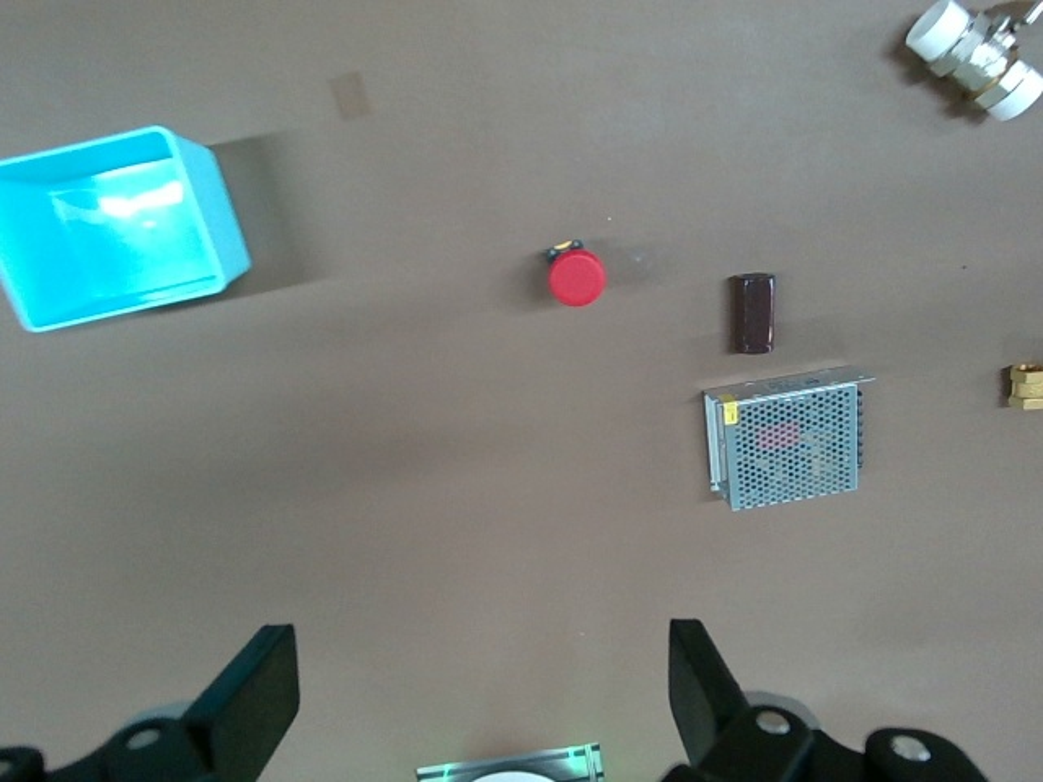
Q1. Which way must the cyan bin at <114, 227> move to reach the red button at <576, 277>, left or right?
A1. right

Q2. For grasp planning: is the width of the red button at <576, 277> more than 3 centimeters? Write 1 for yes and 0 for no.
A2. 1

